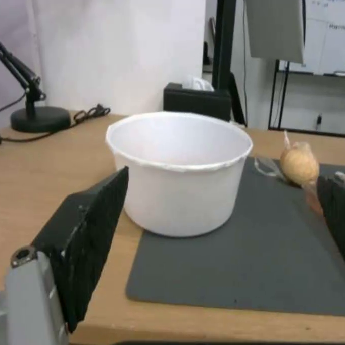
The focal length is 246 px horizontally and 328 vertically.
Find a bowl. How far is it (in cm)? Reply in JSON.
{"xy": [178, 172], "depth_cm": 29.4}
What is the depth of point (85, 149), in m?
0.58
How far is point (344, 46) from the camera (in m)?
2.72
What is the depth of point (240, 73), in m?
2.92
